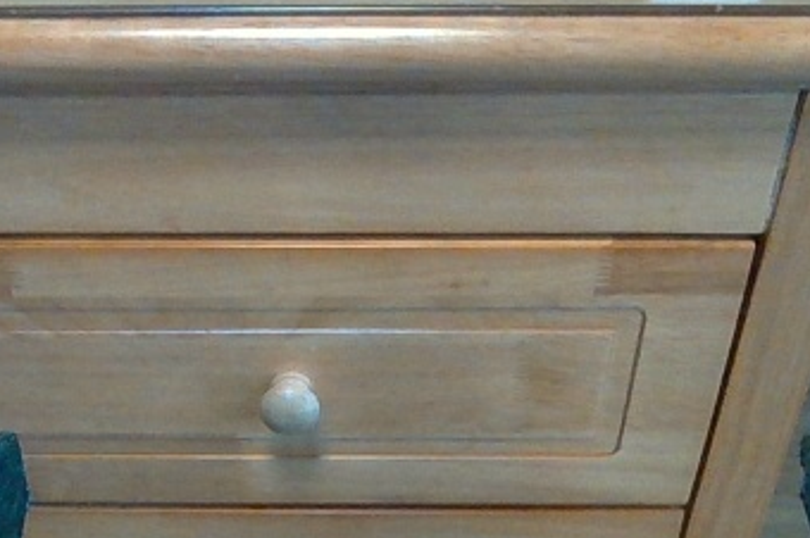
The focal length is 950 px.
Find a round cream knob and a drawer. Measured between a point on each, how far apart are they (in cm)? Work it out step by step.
Round cream knob: pixel (289, 405), depth: about 39.8 cm
Drawer: pixel (158, 370), depth: about 40.4 cm
Gap across the image: about 5.8 cm
Depth gap = 40.4 - 39.8 = 0.6 cm
Straight-line distance = sqrt(gap across the image^2 + depth gap^2) = sqrt(5.8^2 + 0.6^2) = 5.8 cm
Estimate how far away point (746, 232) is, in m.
0.370
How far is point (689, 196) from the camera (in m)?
0.361
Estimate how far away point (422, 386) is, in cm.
40.9
